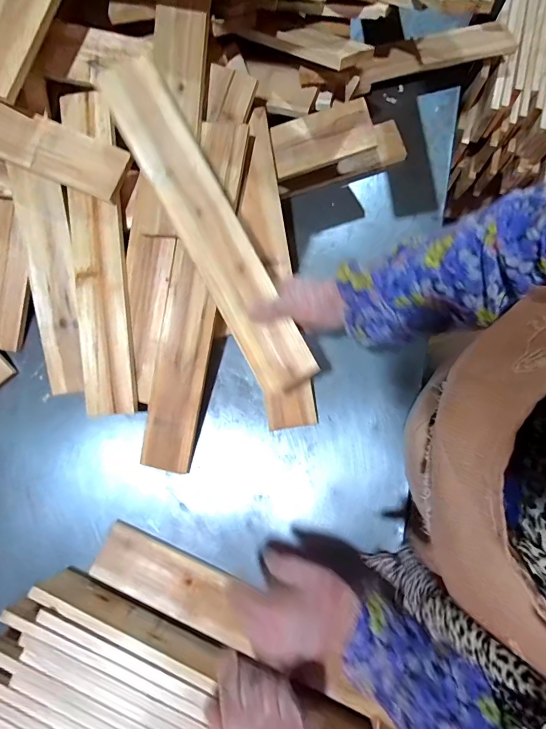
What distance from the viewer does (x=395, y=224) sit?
64.5 centimetres

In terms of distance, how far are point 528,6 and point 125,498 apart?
4.105ft

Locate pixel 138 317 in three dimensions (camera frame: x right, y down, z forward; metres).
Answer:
(-0.210, -0.074, 0.562)

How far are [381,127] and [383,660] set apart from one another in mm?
796

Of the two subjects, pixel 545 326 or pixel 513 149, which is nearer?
pixel 545 326

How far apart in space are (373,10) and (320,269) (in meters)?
0.407

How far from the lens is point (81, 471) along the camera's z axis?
23.52 inches

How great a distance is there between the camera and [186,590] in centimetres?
52.6

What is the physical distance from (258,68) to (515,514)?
732mm

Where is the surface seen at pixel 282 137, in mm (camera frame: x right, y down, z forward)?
(16, -370, 587)

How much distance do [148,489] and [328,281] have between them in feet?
1.514

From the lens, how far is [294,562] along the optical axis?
0.434m

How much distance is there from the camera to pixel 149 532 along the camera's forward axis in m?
0.556

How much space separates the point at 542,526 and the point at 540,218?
9.91 inches

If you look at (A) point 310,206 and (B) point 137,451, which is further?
(A) point 310,206

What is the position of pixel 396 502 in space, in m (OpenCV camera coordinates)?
(0.193, 0.216, 0.564)

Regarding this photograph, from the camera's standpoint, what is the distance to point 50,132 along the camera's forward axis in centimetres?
52.2

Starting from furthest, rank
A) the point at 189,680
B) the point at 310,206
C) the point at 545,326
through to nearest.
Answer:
1. the point at 310,206
2. the point at 189,680
3. the point at 545,326

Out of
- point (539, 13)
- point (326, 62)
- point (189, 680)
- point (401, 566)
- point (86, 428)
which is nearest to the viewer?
point (401, 566)

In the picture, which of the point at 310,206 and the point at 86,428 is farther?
the point at 310,206

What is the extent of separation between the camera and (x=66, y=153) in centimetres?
52.2

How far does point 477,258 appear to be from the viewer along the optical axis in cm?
36.0

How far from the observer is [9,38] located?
1.563ft
